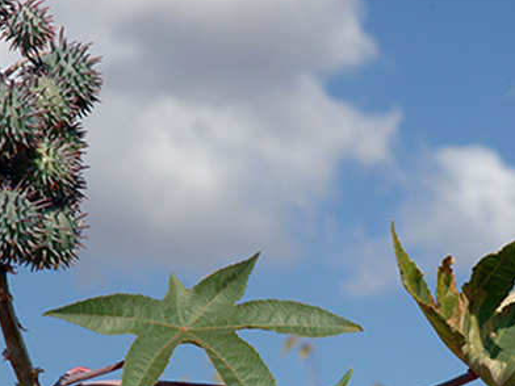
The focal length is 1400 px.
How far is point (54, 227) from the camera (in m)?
0.44
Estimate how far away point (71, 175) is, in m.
0.46
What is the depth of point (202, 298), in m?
0.42
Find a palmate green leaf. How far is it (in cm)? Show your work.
Location: (206, 332)
Edge pixels: (46, 314), (356, 330)
Span in pixels = sqrt((356 - 46)**2 + (330 - 314)**2) = 310 px
Actual span ~ 9.1 cm
Distance from the camera = focal length * actual span / span in pixels = 1400 * 9.1 / 310 = 41.1 cm
